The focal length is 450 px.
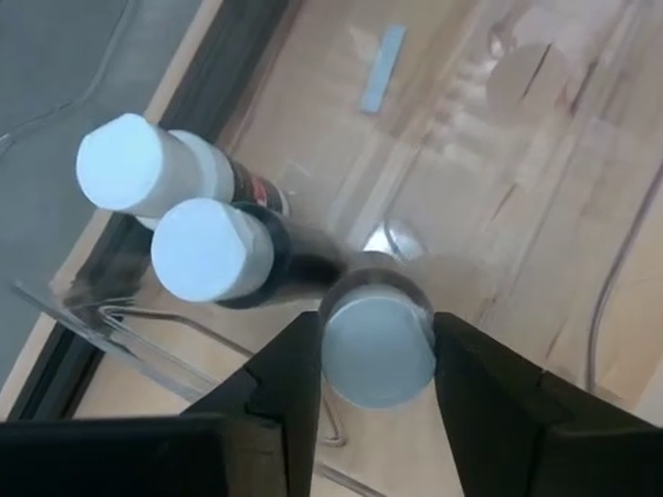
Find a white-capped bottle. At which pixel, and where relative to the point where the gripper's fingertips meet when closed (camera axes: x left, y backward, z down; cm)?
(377,343), offset (0.4, 1.4, 0.0)

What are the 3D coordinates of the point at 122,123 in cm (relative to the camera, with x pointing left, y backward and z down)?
(5.5, -12.0, -3.3)

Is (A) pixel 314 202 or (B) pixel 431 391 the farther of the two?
(A) pixel 314 202

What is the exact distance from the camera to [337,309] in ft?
0.31

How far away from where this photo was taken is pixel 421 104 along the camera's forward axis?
0.21 m

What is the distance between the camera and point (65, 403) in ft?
0.76

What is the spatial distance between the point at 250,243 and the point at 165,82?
157 mm

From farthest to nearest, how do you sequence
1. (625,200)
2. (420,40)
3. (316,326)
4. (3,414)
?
(3,414) → (420,40) → (625,200) → (316,326)

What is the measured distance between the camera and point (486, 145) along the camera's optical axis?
0.660ft

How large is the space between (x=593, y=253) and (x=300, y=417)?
0.17 metres

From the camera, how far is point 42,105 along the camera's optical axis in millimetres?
1257

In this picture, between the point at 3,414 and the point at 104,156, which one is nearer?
the point at 104,156

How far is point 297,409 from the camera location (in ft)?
0.22

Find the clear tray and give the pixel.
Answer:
[111,325]

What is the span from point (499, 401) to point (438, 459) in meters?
0.14

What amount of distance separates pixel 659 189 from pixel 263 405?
19.8 cm

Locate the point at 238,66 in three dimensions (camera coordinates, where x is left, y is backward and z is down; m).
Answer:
(0.047, -0.227, -0.091)

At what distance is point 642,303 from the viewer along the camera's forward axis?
0.594 feet

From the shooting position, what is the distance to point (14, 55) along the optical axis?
4.229ft
